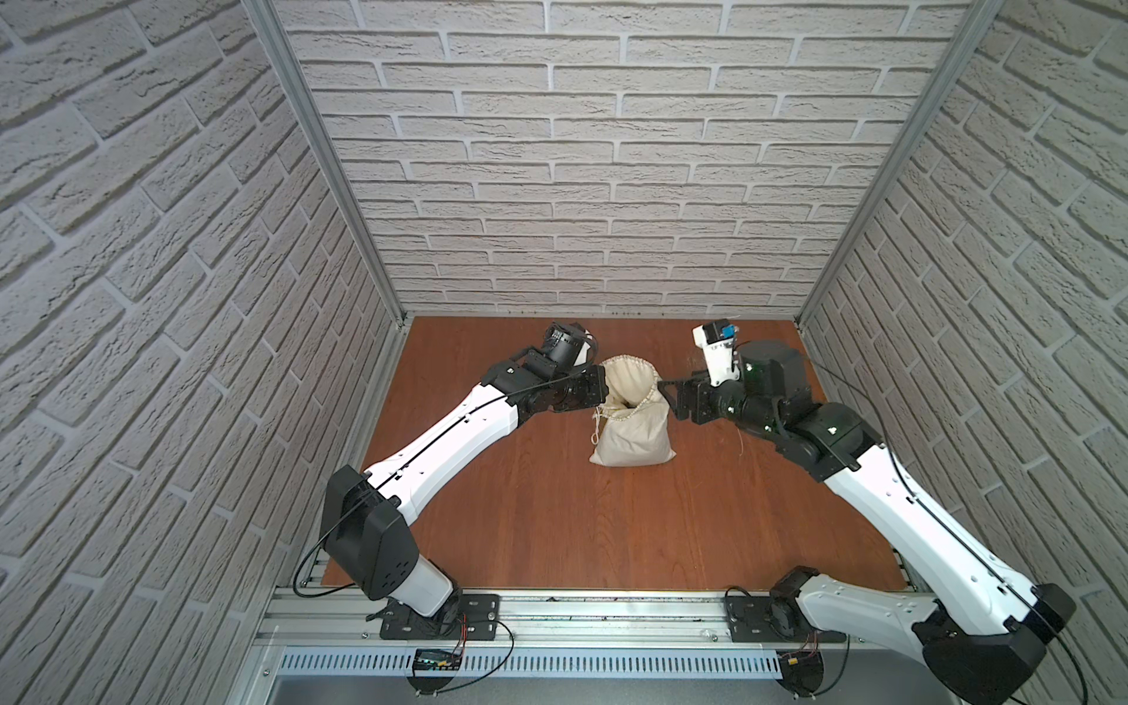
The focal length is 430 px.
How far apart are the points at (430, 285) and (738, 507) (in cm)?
95.8
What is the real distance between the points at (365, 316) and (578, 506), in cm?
71.7
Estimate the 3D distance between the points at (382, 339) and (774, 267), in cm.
109.3
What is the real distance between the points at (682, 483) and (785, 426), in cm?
45.1
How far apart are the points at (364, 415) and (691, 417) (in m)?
0.84
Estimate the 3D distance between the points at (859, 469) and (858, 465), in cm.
0.4
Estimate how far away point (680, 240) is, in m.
1.07
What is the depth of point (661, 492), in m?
0.91
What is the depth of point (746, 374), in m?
0.53
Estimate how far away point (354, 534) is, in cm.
46.4
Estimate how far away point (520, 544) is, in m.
0.84
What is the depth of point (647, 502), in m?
0.89
